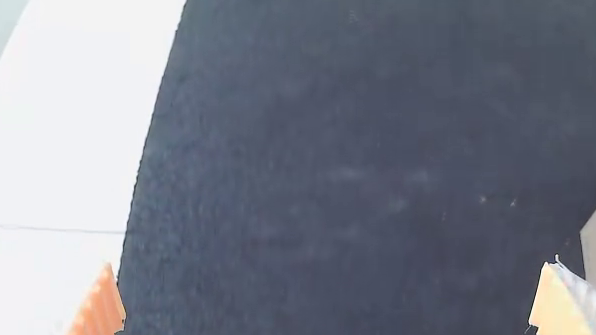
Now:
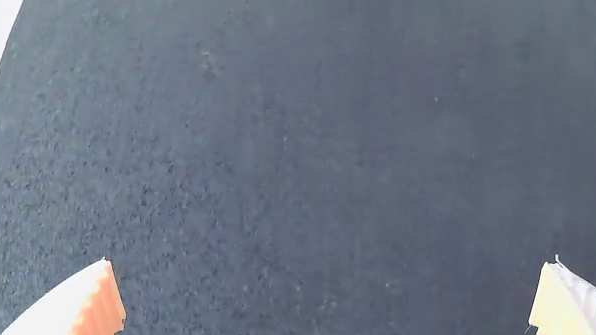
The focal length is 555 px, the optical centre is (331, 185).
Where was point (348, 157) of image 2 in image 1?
[442, 78]
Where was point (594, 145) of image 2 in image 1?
out of view
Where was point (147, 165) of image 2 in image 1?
[314, 72]
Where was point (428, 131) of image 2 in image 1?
[491, 69]
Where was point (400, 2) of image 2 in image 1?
out of view
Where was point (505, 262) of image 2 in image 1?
[536, 147]
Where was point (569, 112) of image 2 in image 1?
[583, 68]
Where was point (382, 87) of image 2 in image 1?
[464, 42]
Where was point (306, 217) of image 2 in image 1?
[416, 109]
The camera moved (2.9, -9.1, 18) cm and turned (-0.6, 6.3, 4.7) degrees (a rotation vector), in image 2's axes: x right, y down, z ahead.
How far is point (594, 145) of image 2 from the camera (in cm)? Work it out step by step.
Same point in image 1: out of view, so can't triangulate
Estimated depth ≈ 31.8 cm
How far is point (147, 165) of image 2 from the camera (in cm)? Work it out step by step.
Same point in image 1: (314, 72)
Lens distortion: too large to triangulate
Estimated depth ≈ 30.7 cm
